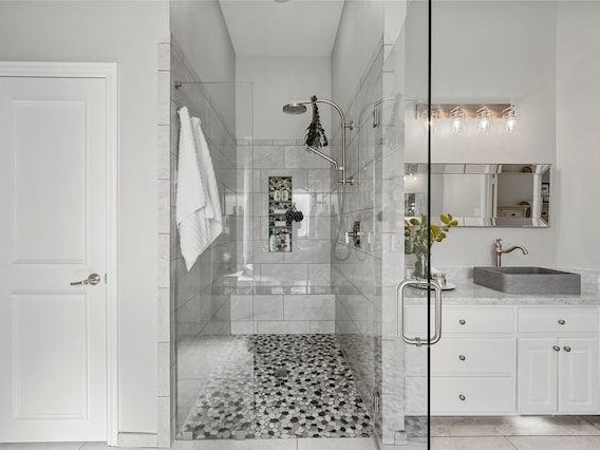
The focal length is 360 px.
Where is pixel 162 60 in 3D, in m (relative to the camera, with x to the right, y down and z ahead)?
(-0.76, -0.91, 1.99)

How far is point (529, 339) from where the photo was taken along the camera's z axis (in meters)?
2.15

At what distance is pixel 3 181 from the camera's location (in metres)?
1.97

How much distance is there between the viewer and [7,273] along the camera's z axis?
1.98 m

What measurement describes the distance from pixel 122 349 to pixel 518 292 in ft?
7.67

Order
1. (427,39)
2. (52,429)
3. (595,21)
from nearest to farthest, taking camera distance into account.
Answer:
(427,39) < (52,429) < (595,21)

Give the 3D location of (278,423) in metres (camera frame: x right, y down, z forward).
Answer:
(-0.13, 1.18, 2.18)

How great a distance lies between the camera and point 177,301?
2081 mm

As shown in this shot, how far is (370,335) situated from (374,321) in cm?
16

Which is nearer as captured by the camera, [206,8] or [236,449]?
[236,449]

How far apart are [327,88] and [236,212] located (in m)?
2.79

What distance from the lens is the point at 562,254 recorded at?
2677mm

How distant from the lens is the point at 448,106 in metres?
2.77

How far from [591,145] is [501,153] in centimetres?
53

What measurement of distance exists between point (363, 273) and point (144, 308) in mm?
1350

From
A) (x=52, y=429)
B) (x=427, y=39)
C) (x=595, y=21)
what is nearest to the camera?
(x=427, y=39)

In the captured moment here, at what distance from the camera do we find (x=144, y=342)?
1991mm

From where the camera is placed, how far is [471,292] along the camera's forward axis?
2304mm

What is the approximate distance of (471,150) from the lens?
2.76 metres

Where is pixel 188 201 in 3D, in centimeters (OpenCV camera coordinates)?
(-62, -13, 201)

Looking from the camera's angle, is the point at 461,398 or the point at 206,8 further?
the point at 206,8

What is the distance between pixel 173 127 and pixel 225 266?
857 millimetres

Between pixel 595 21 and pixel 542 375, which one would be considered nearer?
pixel 542 375
